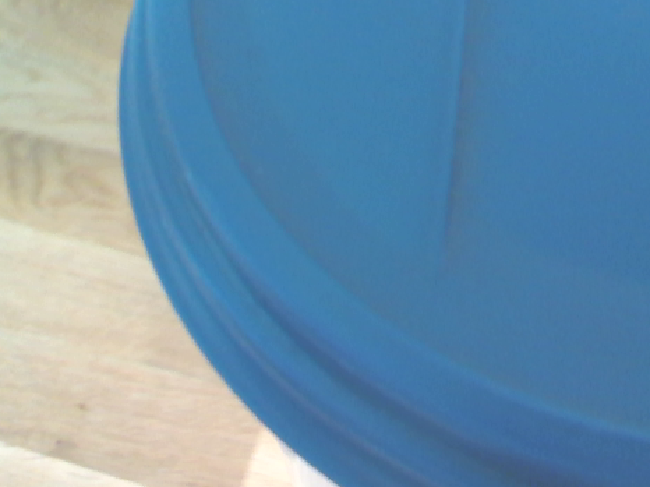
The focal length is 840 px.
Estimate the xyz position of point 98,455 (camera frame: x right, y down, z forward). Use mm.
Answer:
(-100, 94, 382)

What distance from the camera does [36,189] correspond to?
437 mm

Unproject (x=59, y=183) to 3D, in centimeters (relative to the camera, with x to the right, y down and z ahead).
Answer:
(-13.6, -3.1, 43.7)

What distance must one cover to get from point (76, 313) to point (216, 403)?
0.084 m

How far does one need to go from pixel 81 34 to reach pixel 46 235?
0.120 metres

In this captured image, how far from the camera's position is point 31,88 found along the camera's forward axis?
0.459 m

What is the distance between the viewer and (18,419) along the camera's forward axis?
1.283 feet

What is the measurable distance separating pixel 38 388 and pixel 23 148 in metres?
0.130

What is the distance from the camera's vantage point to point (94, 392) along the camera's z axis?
394mm

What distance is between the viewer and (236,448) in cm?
37.7

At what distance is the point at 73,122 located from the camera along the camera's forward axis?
0.450m

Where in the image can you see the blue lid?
[522,175]

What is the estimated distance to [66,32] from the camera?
47.1 cm

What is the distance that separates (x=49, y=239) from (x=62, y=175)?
3.6cm

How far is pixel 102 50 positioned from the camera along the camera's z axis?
0.465m
